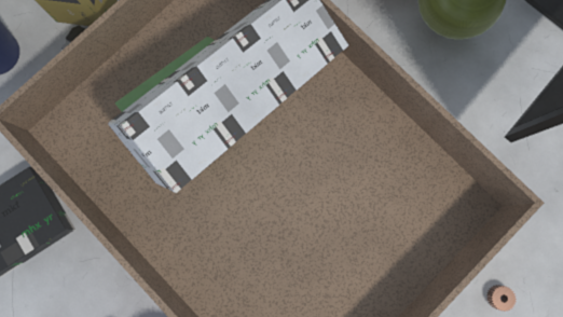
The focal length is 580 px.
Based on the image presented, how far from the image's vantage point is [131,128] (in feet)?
1.407

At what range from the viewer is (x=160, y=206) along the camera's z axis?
1.899ft

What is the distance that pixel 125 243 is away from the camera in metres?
0.553

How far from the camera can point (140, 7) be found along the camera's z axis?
56.1cm

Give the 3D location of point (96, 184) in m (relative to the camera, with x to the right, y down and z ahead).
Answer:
(-0.186, 0.026, 0.580)

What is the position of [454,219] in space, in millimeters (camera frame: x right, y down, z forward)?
(171, 60, 584)

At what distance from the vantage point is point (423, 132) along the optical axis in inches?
23.39

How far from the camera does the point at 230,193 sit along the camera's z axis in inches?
22.91

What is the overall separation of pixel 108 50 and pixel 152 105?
7.08 inches

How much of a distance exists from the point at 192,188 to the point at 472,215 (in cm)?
28.0

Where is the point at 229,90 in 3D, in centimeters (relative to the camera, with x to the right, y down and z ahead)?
(-4.2, -5.5, 46.0)

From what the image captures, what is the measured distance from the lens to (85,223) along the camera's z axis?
1.653 feet

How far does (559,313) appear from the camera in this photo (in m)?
0.578

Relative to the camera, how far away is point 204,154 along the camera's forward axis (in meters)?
0.455
